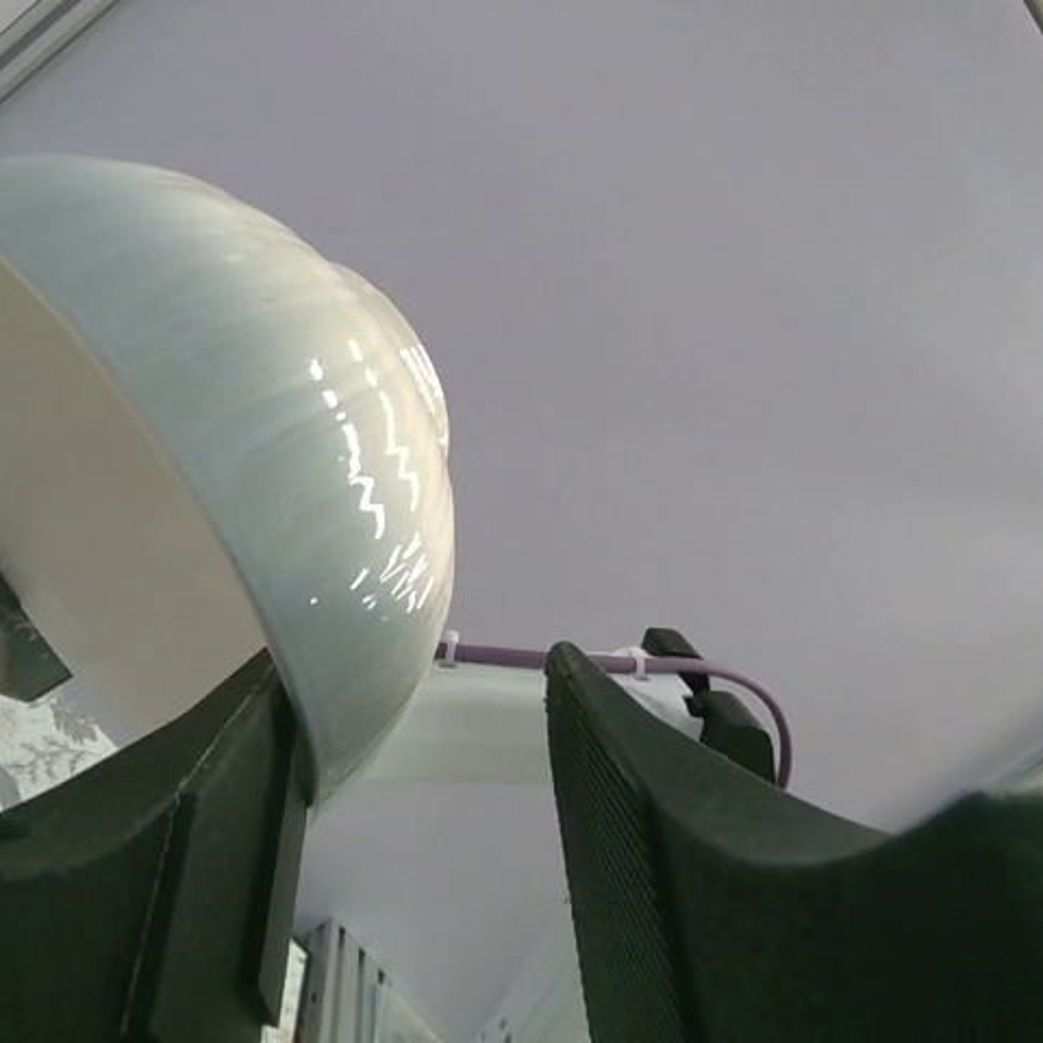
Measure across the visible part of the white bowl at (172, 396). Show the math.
True size: about 9.6 cm
Edges: (13, 159), (388, 729)
Size in pixels = sqrt((388 - 13)^2 + (729 - 159)^2) = 682 px
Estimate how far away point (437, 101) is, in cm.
74.0
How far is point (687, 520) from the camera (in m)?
0.82
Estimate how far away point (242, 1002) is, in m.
0.09
